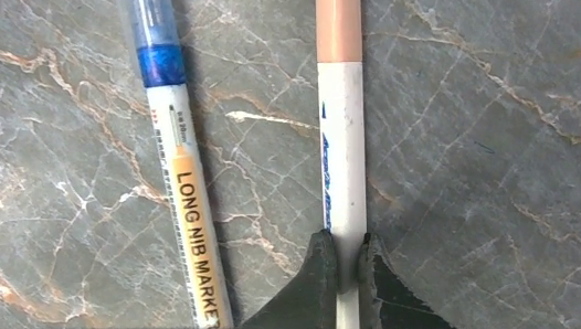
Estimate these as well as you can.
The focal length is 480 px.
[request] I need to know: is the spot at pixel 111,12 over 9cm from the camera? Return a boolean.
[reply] True
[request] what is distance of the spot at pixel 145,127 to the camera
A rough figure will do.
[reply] Roughly 16cm
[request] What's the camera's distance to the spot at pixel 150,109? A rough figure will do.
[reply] Roughly 15cm
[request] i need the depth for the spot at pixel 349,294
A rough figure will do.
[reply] Roughly 9cm
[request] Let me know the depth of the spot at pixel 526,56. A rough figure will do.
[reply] Roughly 13cm
